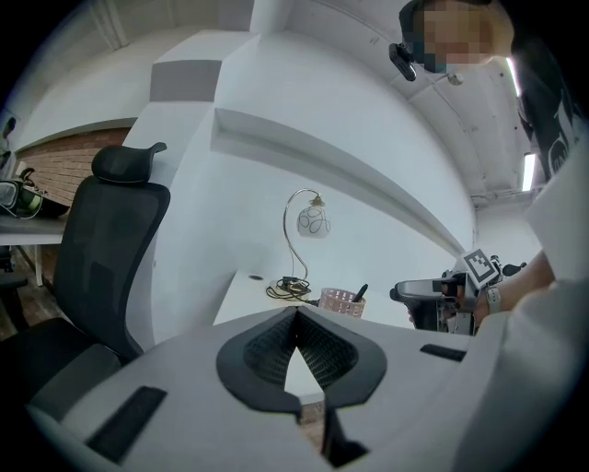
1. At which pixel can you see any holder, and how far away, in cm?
<341, 300>, 22 cm
